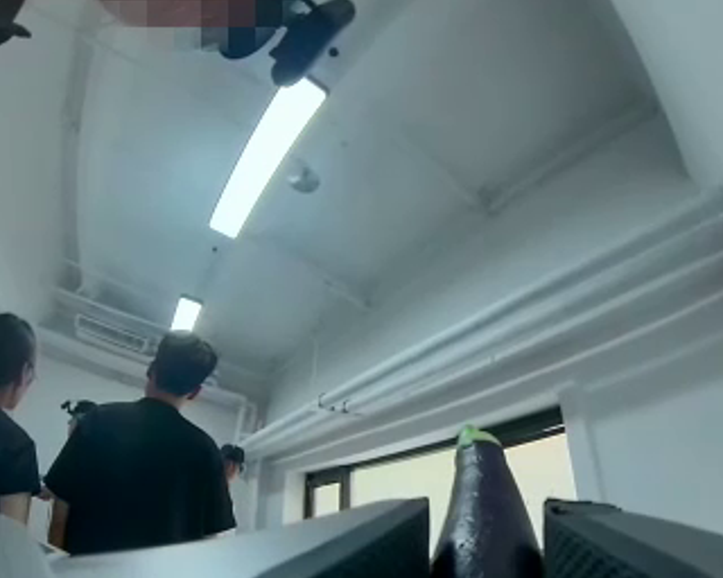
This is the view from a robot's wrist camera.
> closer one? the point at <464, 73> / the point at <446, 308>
the point at <464, 73>
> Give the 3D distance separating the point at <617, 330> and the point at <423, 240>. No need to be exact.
approx. 1.8 metres
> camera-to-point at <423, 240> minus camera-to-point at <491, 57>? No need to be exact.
approx. 1.1 metres
